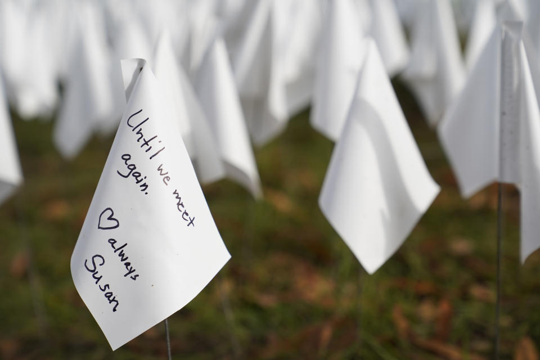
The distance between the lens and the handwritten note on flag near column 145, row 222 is 372 mm.
